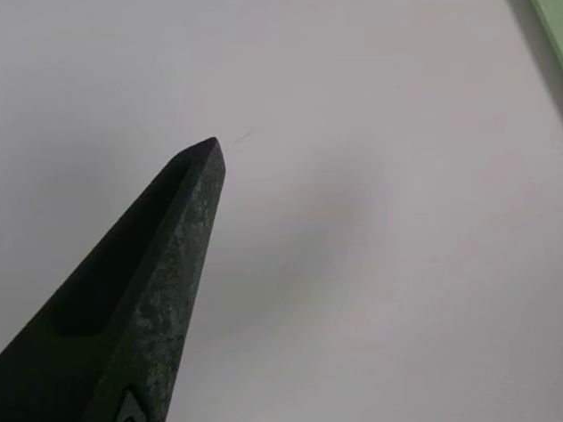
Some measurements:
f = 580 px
How long would a straight line from the spot at pixel <6, 301> to the spot at pixel <239, 137> be (cm)? Return JSON. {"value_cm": 13}
How long would a straight line from the spot at pixel <255, 105> to the spot at pixel <416, 352> be (cm)? Return JSON. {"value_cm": 14}
How long would a straight line from the spot at pixel <27, 286> to the spot at pixel <126, 107> be (cm)? Return JSON. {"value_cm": 10}
what depth is the spot at pixel <255, 105> at
(Unit: cm) Return JSON. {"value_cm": 28}
depth of the spot at pixel <239, 137>
(Unit: cm) Return JSON. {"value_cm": 28}
How far is the spot at pixel <27, 286> from me, looking through this camera (cm)? Return JSON. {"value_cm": 30}
Compare the depth of the spot at pixel <416, 352> and the spot at pixel <6, 301>; which is closer to the camera? Return JSON. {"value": "spot at pixel <416, 352>"}
